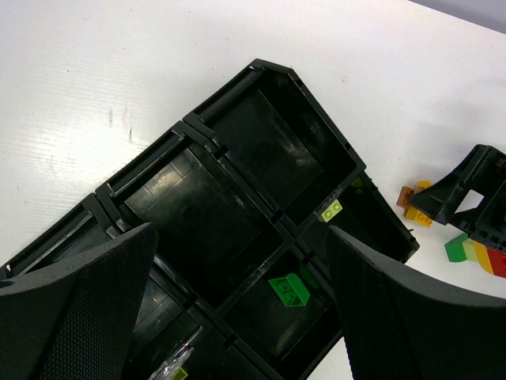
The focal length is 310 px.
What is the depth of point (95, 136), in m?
0.35
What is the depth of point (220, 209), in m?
0.39
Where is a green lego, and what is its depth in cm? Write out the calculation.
Pixel: (288, 288)
Opposite edges: (282, 277), (302, 306)
Span in the image = √((302 - 282)² + (306 - 277)²) = 35 px
True span ≈ 4.5 cm
Distance from the camera = focal length × true span / span in the image = 310 × 4.5 / 35 = 39.9 cm
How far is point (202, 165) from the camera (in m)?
0.38
